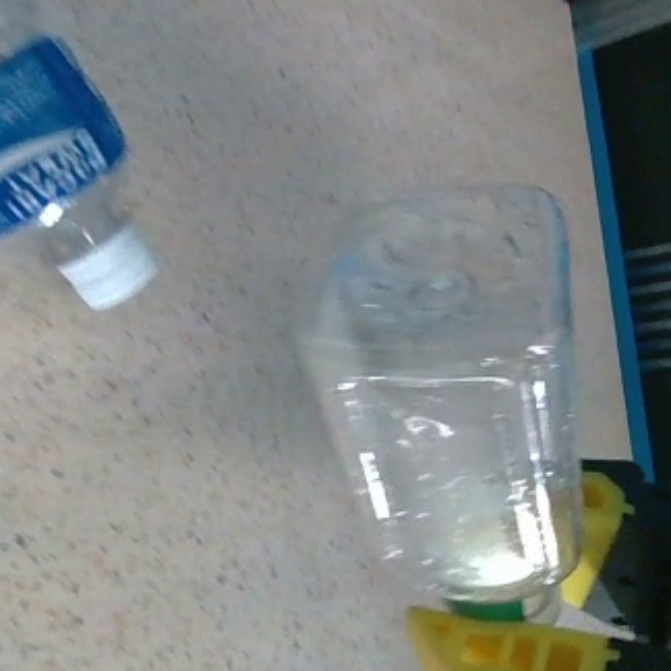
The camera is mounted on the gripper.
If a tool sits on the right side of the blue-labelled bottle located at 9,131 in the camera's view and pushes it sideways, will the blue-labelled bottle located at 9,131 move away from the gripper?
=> yes
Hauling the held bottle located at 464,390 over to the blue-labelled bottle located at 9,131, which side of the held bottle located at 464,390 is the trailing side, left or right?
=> right
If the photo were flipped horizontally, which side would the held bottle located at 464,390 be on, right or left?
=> left
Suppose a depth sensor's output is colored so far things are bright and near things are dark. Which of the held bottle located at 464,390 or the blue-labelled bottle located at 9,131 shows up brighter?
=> the blue-labelled bottle
